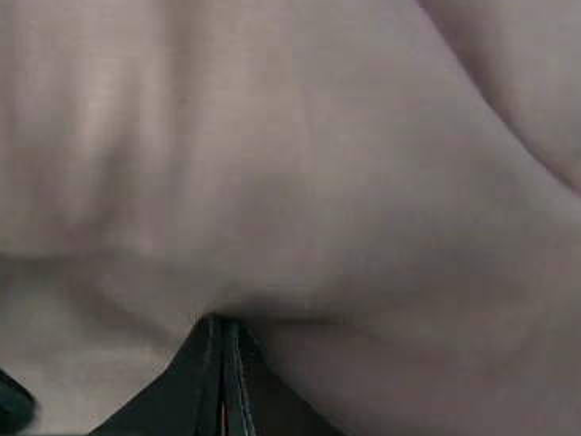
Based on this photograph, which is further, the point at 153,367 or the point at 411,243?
the point at 153,367

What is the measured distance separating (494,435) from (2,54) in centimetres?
13.0

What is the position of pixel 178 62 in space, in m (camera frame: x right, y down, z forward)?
(-0.022, -0.030, 0.123)

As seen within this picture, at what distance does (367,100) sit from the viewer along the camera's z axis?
116 millimetres

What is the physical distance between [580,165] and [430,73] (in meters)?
0.03

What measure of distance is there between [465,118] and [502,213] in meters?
0.02

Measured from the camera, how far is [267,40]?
0.390 ft

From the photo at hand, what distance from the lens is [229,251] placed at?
5.13 inches

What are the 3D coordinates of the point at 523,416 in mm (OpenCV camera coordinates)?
(48, 41, 132)

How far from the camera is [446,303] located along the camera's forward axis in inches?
5.05

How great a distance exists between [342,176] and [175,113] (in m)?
0.04

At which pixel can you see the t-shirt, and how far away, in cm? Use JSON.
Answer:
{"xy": [262, 107], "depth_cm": 12.1}

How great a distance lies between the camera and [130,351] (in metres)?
0.15

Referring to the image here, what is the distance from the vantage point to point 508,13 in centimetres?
11.1

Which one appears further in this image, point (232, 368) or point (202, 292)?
point (202, 292)

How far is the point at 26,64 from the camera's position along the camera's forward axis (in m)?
0.13

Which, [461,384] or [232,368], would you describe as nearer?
[232,368]

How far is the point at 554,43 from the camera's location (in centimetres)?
11.0
